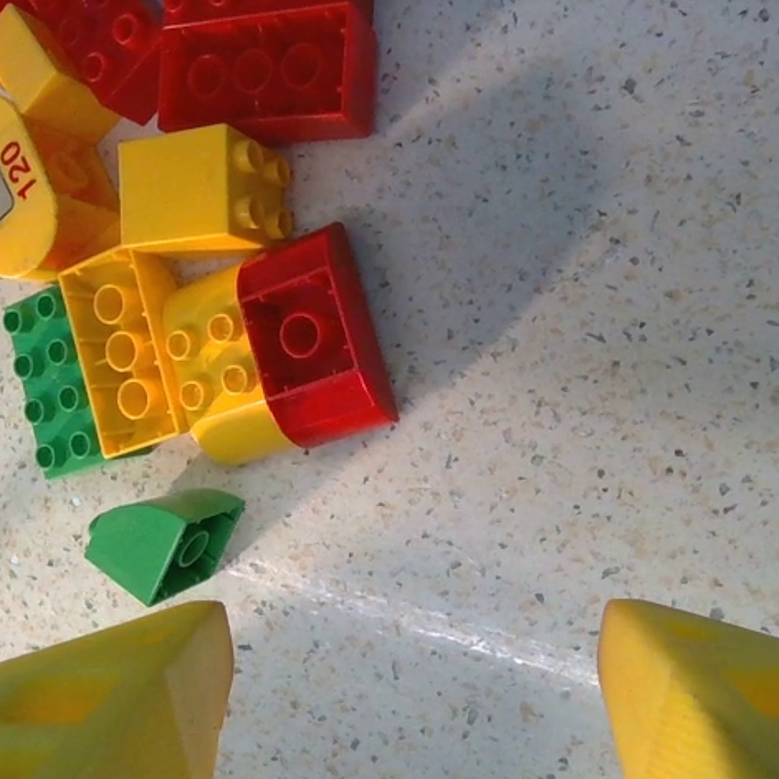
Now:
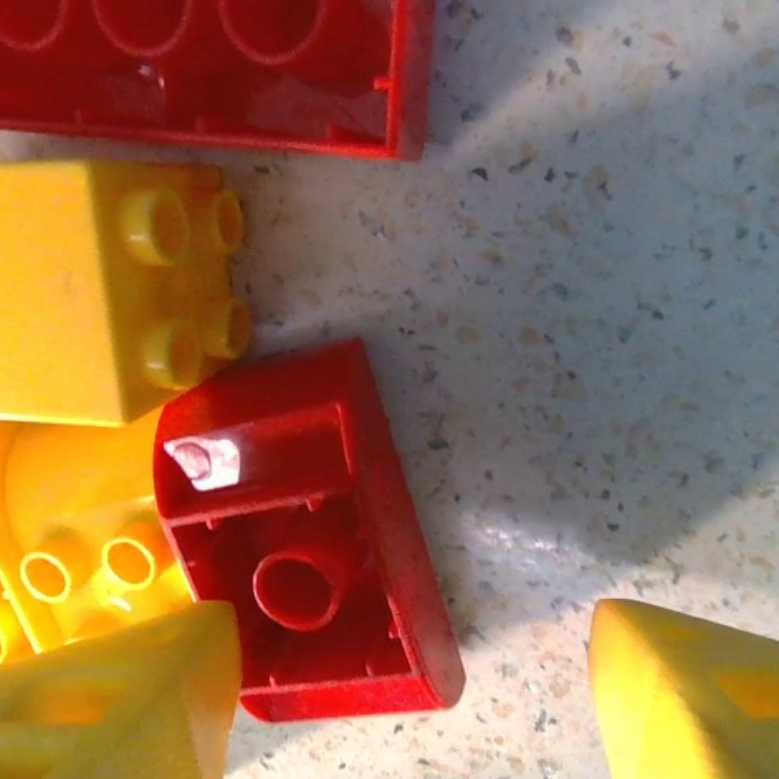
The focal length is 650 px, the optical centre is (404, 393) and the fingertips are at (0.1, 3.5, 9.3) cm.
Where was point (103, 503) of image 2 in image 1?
[211, 307]
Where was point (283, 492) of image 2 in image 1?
[295, 275]
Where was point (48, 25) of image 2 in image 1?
[215, 87]
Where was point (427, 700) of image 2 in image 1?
[367, 399]
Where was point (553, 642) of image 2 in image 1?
[451, 401]
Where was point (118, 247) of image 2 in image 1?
[233, 160]
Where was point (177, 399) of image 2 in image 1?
[253, 254]
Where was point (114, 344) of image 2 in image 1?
[226, 201]
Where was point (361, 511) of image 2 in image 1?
[332, 281]
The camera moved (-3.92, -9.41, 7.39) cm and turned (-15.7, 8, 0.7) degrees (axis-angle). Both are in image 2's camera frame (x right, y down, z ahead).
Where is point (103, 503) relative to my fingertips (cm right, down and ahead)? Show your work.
Match in image 1: (211, 307)
Lens distortion: small
Corrected for the turn = (211, 307) rotated by (15.7, -8, -0.7) degrees = (84, 106)
Disparity in y = 106 - 503 = -397 px
Pixels from centre = 106 - 393 = -287 px
Depth = (focal length · move down - pixels from centre · move ahead) / disparity = (650 · (-9.41) - (-287) · 7.39) / (-397) = (-6116.5 - (-2120.93)) / (-397) = -3995.57 / (-397) = 10.1 cm
Right of the camera = (x - centre x) · depth / focal length = (103 - 404) · 10.1 / 650 = -4.7 cm
Down from the camera = (y - centre y) · depth / focal length = (503 - 393) · 10.1 / 650 = 1.7 cm
Offset = (right, down, depth) - fingertips = (-4.7, 1.7, 10.1) - (0.1, 3.5, 9.3) = (-4.8, -1.8, 0.8) cm
Would the fingertips close on that exact spot? maybe
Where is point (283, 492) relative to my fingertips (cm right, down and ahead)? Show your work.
Match in image 1: (295, 275)
Lens distortion: small
Corrected for the turn = (295, 275) rotated by (15.7, -8, -0.7) degrees = (180, 70)
Disparity in y = 70 - 492 = -422 px
Pixels from centre = 70 - 393 = -323 px
Depth = (focal length · move down - pixels from centre · move ahead) / disparity = (650 · (-9.41) - (-323) · 7.39) / (-422) = (-6116.5 - (-2386.97)) / (-422) = -3729.53 / (-422) = 8.8 cm
Right of the camera = (x - centre x) · depth / focal length = (283 - 404) · 8.8 / 650 = -1.6 cm
Down from the camera = (y - centre y) · depth / focal length = (492 - 393) · 8.8 / 650 = 1.3 cm
Offset = (right, down, depth) - fingertips = (-1.6, 1.3, 8.8) - (0.1, 3.5, 9.3) = (-1.7, -2.2, -0.5) cm
Would the fingertips close on that exact spot? no
